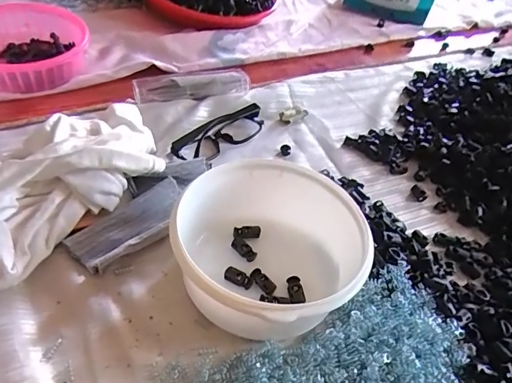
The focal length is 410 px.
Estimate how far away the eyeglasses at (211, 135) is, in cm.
50.0
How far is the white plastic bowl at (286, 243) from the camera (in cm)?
36.0
